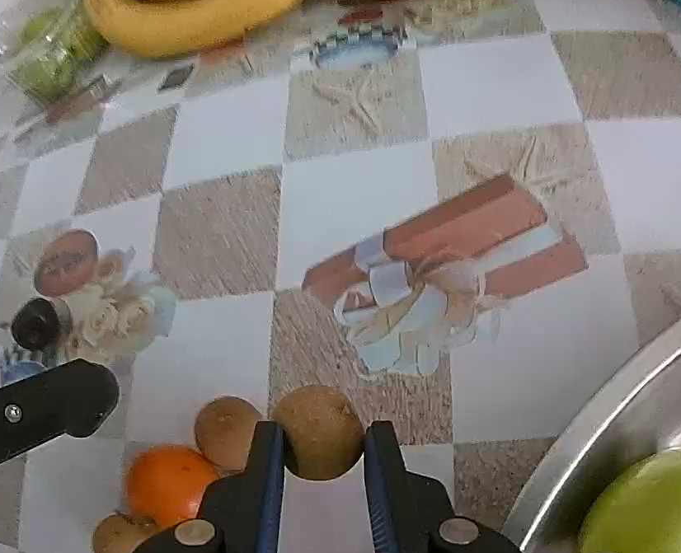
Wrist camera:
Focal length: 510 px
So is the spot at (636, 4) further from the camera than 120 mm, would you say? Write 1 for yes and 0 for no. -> 1
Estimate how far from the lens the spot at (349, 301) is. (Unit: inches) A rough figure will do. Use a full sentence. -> The spot at (349, 301) appears at a camera distance of 7 in.
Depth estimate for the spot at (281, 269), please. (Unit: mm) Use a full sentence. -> From the lens, the spot at (281, 269) is about 203 mm away.
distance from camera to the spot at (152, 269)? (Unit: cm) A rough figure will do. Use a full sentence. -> Seen from the camera, the spot at (152, 269) lies at a depth of 23 cm.
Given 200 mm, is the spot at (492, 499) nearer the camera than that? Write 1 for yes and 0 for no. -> 1
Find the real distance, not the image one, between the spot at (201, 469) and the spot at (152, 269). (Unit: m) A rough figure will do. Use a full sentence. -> Between the spot at (201, 469) and the spot at (152, 269), the distance is 0.11 m.
